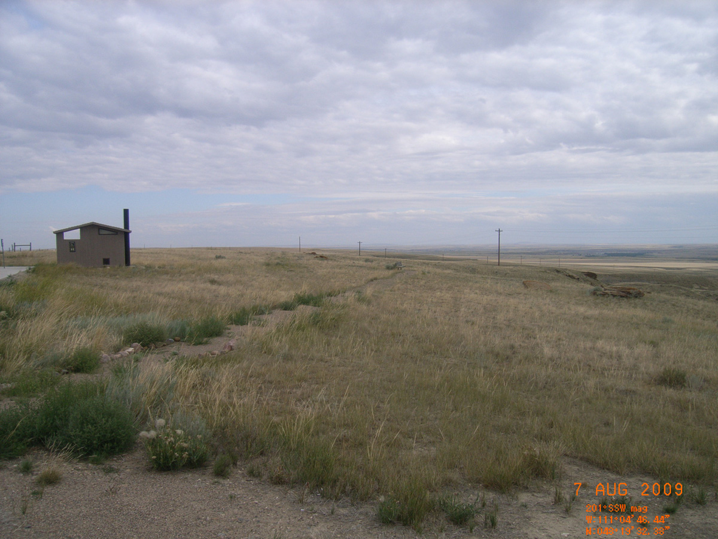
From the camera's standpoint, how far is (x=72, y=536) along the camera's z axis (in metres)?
3.12

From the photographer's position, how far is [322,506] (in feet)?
12.3

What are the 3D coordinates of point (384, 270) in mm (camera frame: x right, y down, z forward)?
(2527, 89, 43562)

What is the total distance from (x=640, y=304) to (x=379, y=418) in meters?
27.4

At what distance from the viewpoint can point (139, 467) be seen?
4207 mm

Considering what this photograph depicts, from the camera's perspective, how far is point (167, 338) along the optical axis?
994cm

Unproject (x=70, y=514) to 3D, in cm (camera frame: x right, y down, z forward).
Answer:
(-221, 187, 336)

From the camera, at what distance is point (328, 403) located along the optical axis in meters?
6.19

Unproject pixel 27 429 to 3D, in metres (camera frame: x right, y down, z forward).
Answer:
(-3.28, 1.58, 4.35)

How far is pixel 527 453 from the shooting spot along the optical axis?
468cm

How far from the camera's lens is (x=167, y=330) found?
33.5 ft

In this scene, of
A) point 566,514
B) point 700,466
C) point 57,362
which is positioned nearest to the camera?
point 566,514

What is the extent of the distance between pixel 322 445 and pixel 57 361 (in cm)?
518

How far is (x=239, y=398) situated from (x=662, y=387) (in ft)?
26.2

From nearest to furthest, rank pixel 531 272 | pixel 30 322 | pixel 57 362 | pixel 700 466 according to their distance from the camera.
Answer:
pixel 700 466
pixel 57 362
pixel 30 322
pixel 531 272

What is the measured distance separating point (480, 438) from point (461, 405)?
116cm

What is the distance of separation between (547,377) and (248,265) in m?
32.9

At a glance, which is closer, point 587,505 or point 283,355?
point 587,505

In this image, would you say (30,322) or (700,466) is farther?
(30,322)

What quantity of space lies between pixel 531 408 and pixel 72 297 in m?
13.1

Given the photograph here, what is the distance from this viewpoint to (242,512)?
3.58m

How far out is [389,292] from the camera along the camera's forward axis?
23531 millimetres
